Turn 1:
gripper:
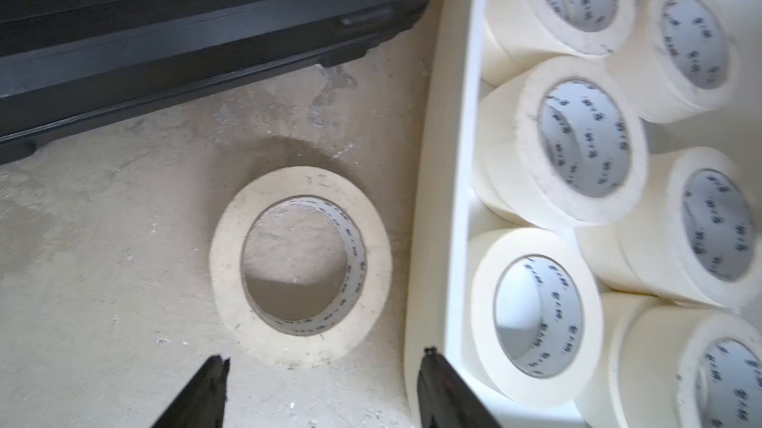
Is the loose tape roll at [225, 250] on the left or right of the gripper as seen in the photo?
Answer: That's left.
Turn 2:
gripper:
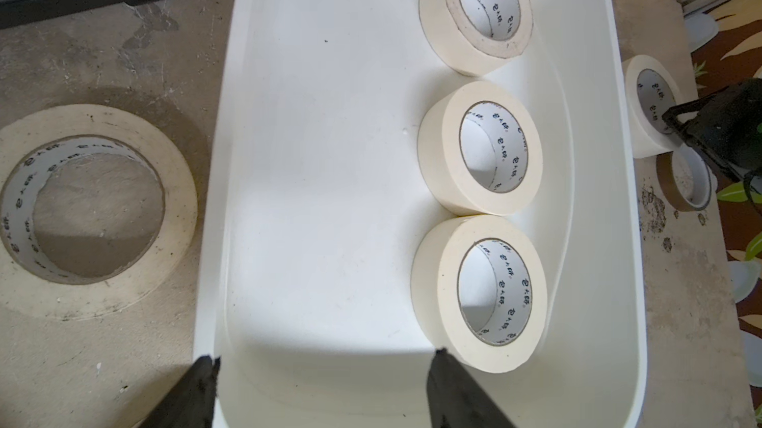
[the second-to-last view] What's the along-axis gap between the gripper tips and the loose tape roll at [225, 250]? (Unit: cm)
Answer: Close to 10.1 cm.
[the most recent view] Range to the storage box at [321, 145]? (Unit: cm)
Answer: It's roughly 28.8 cm from the lens.
